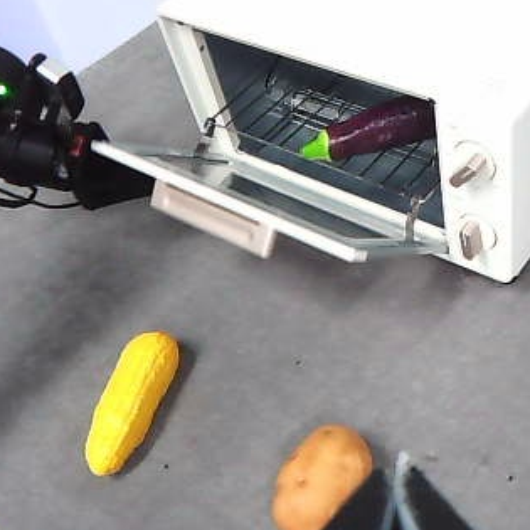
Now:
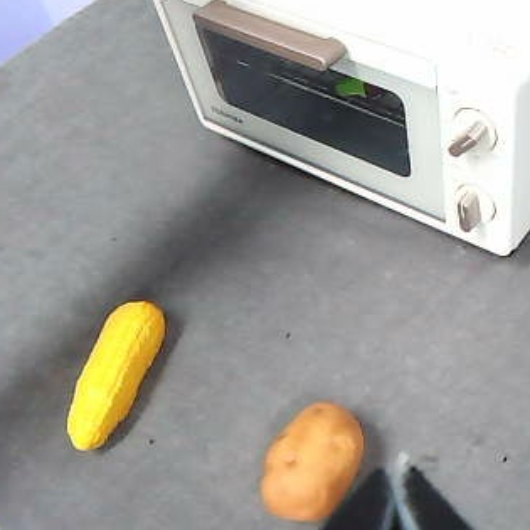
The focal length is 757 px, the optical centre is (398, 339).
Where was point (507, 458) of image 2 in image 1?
[512, 477]
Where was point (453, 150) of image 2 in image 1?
[454, 181]
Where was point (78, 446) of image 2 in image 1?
[95, 472]
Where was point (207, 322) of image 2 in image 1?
[220, 351]
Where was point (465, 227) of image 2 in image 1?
[467, 256]
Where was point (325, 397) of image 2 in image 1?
[335, 421]
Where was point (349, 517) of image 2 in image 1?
on the gripper
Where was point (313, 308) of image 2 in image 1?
[322, 336]
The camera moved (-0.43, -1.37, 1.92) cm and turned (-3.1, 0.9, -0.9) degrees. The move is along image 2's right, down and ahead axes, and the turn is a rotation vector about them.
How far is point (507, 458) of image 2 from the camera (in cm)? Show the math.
In image 1: (512, 477)
Lens distortion: small
Without the rotation = (512, 477) rotated by (3.1, -0.9, 0.9) degrees = (497, 436)
Disparity in y = 436 - 458 = -22 px
Pixels from centre = 436 - 339 = 97 px
Depth = (focal length · move down - pixels from centre · move ahead) / disparity = (757 · (-1.37) - 97 · 1.92) / (-22) = (-1037.09 - 186.24) / (-22) = -1223.33 / (-22) = 55.6 cm
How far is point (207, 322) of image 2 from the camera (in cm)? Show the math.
In image 1: (220, 351)
Lens distortion: small
Without the rotation = (220, 351) rotated by (3.1, -0.9, 0.9) degrees = (207, 307)
Disparity in y = 307 - 322 = -15 px
Pixels from centre = 307 - 339 = -32 px
Depth = (focal length · move down - pixels from centre · move ahead) / disparity = (757 · (-1.37) - (-32) · 1.92) / (-15) = (-1037.09 - (-61.44)) / (-15) = -975.65 / (-15) = 65.0 cm
